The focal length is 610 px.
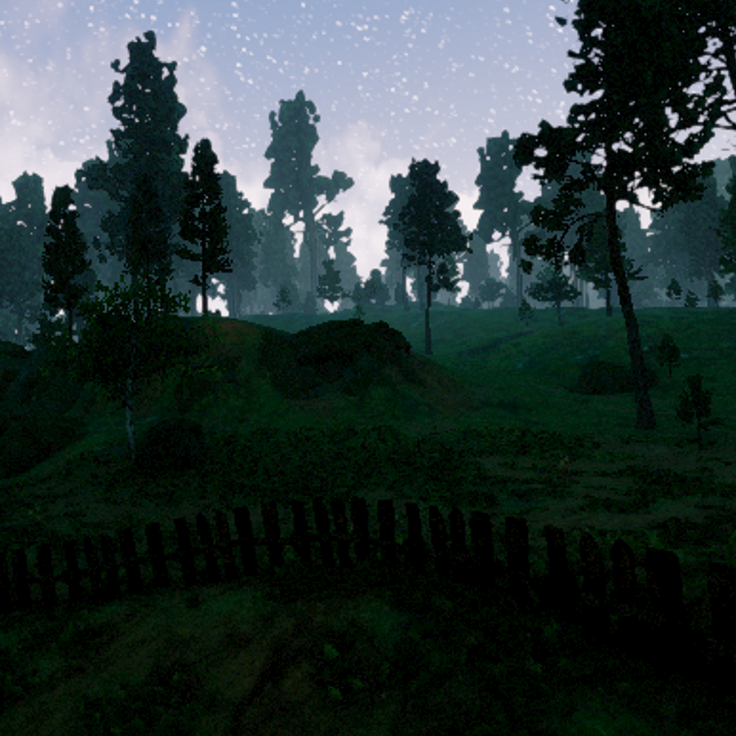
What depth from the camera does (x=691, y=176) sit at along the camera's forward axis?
132 ft

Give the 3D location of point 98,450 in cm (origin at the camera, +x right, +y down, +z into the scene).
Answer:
(-1650, 511, 3532)

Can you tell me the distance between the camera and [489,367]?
68.4 m

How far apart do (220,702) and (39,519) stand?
17390 mm

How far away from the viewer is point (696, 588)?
823cm

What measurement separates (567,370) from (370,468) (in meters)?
36.7

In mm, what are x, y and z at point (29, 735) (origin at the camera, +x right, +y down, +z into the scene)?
(-4947, 5377, 8389)

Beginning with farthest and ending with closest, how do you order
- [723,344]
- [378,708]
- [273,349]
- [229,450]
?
[723,344]
[273,349]
[229,450]
[378,708]

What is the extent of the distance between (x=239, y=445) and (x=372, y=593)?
91.9ft

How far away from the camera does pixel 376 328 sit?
1937 inches

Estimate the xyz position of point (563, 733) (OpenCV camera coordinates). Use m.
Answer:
(1.64, 3.15, 5.64)

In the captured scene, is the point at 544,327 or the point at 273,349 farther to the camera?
the point at 544,327

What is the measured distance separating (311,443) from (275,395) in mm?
9440

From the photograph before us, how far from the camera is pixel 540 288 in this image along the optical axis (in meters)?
82.9

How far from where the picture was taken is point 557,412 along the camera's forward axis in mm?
44654

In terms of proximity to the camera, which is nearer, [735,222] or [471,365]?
[471,365]

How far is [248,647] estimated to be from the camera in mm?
8271

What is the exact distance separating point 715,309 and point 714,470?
58.2 m

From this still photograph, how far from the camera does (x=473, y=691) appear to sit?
6331 millimetres

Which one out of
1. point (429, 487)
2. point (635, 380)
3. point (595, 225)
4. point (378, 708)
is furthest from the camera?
point (595, 225)

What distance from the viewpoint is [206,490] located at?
89.9ft

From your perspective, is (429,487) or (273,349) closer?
(429,487)

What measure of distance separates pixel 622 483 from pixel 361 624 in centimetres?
2101
